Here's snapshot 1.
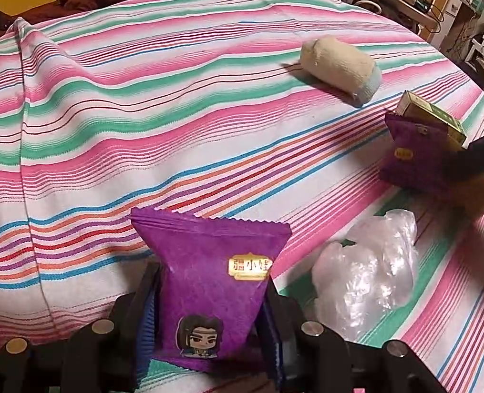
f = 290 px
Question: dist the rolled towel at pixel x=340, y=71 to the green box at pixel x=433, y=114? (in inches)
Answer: 3.8 inches.

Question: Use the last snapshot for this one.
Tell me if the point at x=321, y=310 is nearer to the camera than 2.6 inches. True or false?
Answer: False.

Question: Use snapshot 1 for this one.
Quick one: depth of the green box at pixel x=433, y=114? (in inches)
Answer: 8.7 inches.

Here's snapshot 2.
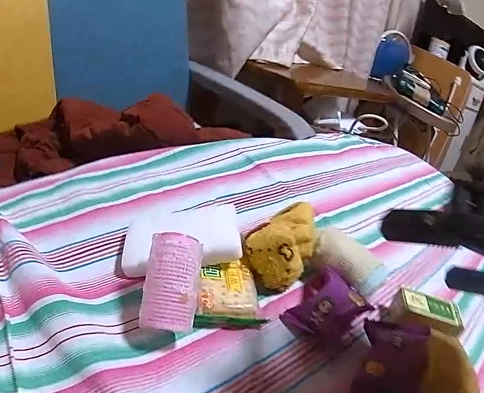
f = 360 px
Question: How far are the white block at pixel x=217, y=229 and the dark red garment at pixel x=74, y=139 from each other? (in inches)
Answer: 16.8 inches.

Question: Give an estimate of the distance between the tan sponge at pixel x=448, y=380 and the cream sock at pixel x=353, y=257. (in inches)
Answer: 5.2 inches.

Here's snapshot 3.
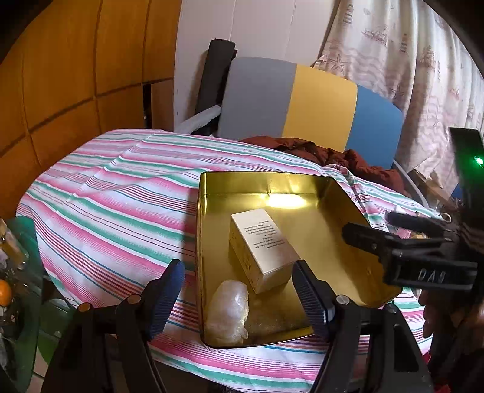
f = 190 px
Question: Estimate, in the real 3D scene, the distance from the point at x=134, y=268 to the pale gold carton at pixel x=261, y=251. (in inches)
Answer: 6.9 inches.

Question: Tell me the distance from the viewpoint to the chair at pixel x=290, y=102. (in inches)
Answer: 33.8 inches.

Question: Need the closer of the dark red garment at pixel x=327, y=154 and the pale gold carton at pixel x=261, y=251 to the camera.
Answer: The pale gold carton.

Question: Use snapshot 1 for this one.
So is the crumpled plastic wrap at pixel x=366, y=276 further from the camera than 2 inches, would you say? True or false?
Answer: True.

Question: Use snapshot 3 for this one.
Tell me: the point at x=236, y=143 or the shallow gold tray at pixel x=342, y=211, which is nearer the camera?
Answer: The shallow gold tray at pixel x=342, y=211.

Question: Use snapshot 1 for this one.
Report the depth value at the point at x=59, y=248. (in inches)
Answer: 4.5 inches.

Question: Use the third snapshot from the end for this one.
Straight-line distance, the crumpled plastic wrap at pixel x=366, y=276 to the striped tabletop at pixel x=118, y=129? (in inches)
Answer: 6.0 inches.

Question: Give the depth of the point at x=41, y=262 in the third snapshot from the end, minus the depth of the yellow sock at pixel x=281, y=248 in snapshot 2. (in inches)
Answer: -6.7 inches.

